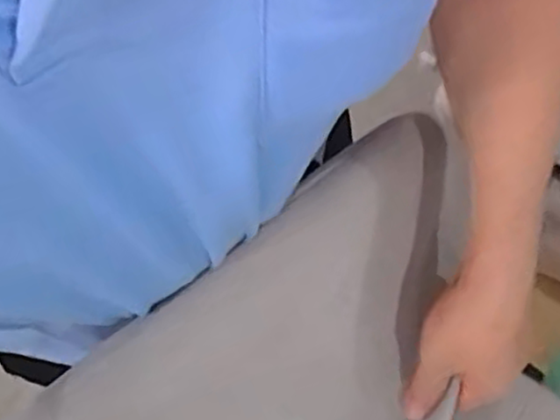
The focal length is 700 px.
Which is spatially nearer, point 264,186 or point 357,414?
point 264,186

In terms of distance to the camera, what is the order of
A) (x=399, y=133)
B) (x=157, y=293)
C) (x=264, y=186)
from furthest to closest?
1. (x=399, y=133)
2. (x=157, y=293)
3. (x=264, y=186)

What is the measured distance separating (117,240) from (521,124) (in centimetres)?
23.6

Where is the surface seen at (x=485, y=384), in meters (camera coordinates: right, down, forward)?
(0.146, 0.123, 0.473)

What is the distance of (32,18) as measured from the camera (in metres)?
0.201

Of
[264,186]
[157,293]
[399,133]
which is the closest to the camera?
[264,186]

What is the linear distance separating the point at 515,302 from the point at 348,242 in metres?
0.117

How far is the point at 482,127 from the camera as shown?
1.361 feet

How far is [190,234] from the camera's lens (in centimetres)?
35.2

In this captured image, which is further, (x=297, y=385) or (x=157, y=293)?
(x=297, y=385)

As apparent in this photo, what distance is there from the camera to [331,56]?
0.258 m

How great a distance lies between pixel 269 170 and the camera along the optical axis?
32.5cm

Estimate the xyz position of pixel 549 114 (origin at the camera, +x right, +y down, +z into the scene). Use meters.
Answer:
(0.154, -0.054, 0.395)

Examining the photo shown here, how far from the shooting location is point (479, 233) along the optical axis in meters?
0.424

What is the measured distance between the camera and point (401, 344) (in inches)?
20.11

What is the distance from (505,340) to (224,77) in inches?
11.20

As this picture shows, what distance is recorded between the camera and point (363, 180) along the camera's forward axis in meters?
0.458

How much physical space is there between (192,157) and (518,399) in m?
0.394

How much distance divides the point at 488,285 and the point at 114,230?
0.783 ft

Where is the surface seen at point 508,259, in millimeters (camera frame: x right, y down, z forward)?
(142, 31, 422)

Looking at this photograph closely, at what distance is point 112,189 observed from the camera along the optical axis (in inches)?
11.31

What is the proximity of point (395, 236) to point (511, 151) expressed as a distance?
107 millimetres
